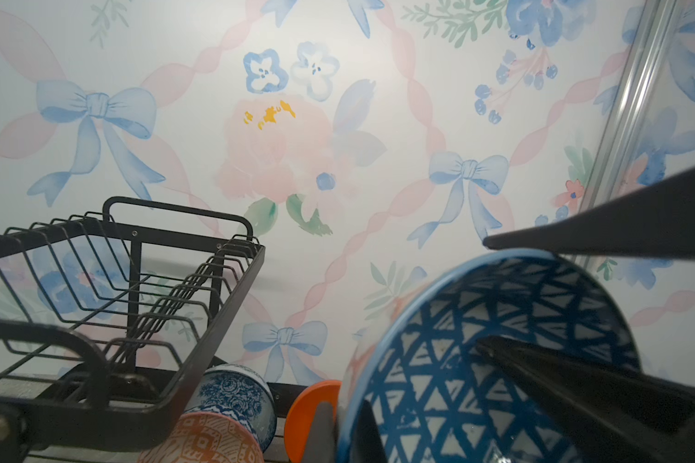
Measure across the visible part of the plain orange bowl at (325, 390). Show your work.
True size ≈ 9.6 cm
Opposite edges: (285, 447), (337, 380)
Apparent size = √((337 − 285)² + (447 − 380)²) = 85 px
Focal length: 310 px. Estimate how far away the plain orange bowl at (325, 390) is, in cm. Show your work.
Distance = focal length × true size ÷ apparent size = 310 × 9.6 ÷ 85 = 35.0 cm
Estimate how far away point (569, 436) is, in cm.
8.6
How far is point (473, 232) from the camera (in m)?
0.55
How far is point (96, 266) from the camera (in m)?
0.46
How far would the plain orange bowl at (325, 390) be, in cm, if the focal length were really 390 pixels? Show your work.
Distance = focal length × true size ÷ apparent size = 390 × 9.6 ÷ 85 = 44.0 cm
